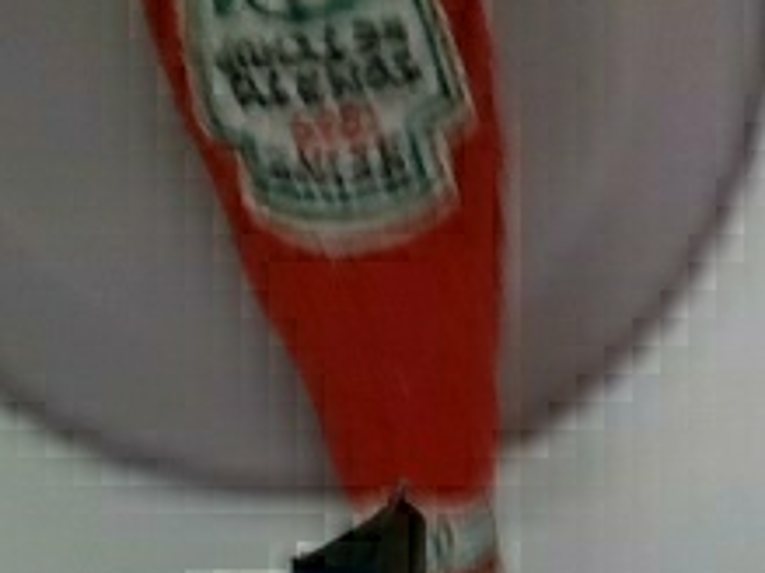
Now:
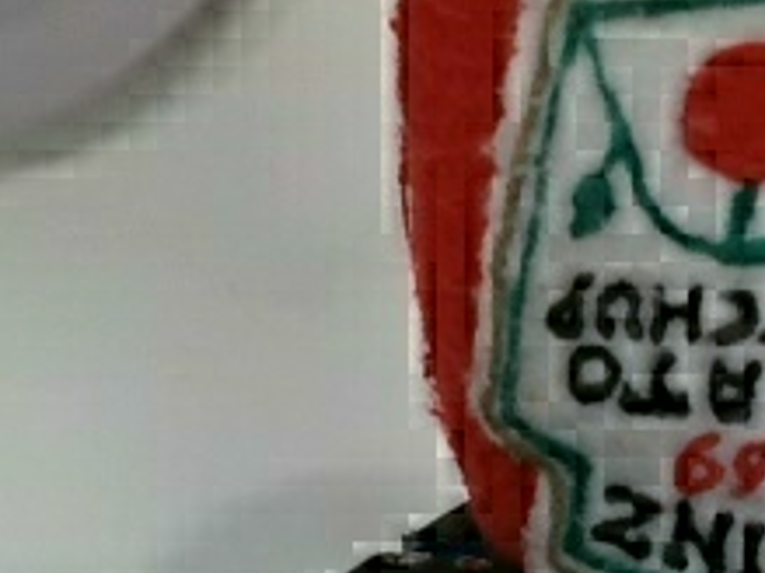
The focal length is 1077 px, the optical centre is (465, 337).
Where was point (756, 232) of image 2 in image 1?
moved
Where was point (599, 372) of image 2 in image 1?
moved
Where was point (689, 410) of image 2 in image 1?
moved
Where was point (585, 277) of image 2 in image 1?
moved
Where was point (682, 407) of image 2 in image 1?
moved
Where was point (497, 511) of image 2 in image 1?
moved
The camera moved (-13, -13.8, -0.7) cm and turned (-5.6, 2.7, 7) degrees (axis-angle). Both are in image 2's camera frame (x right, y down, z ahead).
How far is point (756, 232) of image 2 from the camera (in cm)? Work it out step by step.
Same point in image 1: it moved, so can't triangulate
Depth by eye ~ 12.5 cm
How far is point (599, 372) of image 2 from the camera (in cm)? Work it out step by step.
Same point in image 1: it moved, so can't triangulate
Depth by eye ~ 12.9 cm
